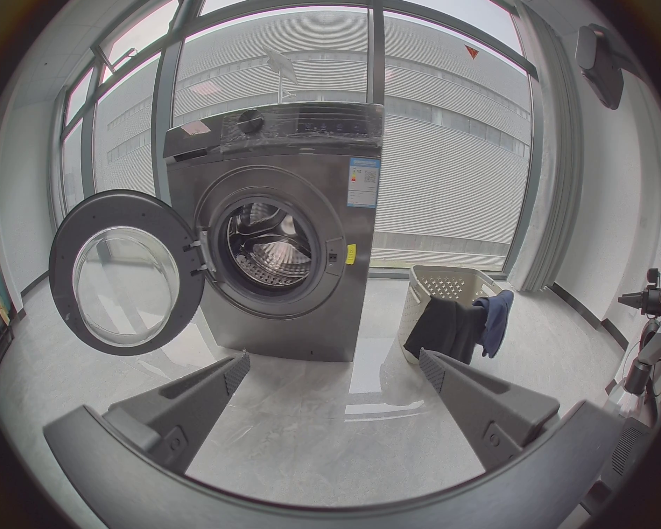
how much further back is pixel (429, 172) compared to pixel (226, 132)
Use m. Estimated 0.725 m.
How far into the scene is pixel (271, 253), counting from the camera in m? About 0.750 m from the camera.
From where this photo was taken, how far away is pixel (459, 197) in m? About 1.117 m.
